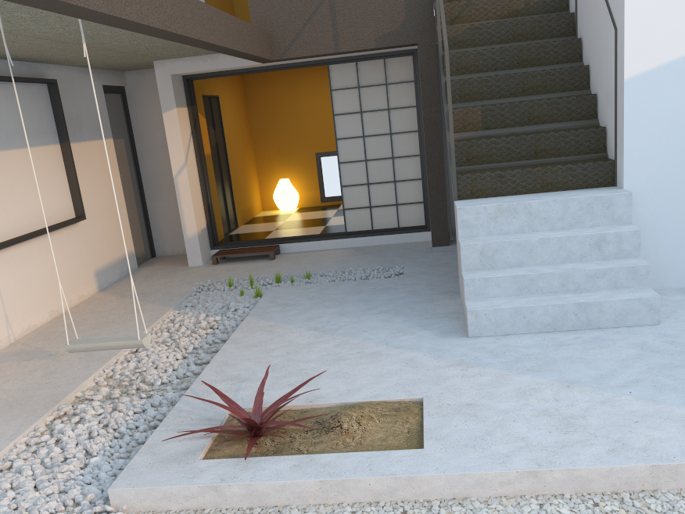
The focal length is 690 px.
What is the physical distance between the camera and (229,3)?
9989 mm

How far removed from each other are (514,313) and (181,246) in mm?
5350

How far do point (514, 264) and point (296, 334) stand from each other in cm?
154

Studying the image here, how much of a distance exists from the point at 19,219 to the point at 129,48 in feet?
5.59

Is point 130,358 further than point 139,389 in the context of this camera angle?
Yes

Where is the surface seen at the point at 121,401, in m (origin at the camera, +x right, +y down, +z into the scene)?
(-1.31, 0.86, 4.08)

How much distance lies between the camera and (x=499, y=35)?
19.5ft

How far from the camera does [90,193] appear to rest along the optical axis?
708 centimetres

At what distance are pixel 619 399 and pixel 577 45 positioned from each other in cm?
348

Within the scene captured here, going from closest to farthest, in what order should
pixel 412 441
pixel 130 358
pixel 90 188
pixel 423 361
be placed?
pixel 412 441
pixel 423 361
pixel 130 358
pixel 90 188

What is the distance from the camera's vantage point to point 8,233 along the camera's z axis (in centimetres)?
560

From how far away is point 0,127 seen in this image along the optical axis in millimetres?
5667

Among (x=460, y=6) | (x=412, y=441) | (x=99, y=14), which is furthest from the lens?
(x=460, y=6)

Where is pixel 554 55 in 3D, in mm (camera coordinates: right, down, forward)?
(1727, -1627, 5715)

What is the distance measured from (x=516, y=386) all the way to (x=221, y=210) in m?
5.92

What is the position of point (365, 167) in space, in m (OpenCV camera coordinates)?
(0.26, -1.00, 7.80)

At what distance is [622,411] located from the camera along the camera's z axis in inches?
122

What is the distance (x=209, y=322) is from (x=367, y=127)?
3.20 metres

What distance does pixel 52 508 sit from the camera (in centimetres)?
296

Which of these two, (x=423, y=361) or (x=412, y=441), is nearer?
(x=412, y=441)

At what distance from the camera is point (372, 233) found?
7847mm

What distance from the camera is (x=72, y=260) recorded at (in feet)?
21.6

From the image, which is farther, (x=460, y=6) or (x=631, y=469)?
(x=460, y=6)
